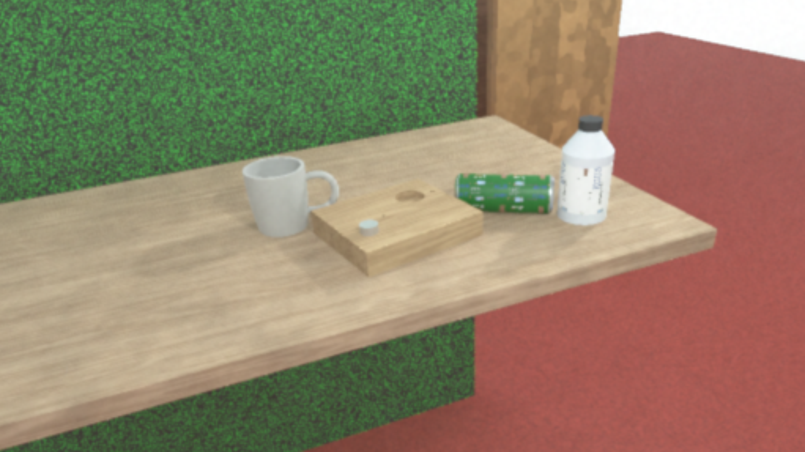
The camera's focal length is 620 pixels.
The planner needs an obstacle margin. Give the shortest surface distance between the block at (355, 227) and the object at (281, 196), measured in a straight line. about 9 millimetres
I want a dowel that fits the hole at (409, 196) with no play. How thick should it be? about 41 millimetres
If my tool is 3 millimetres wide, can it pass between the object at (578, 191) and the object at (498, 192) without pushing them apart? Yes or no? yes
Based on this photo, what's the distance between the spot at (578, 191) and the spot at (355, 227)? about 294 millimetres
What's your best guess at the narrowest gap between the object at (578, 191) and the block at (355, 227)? about 116 millimetres
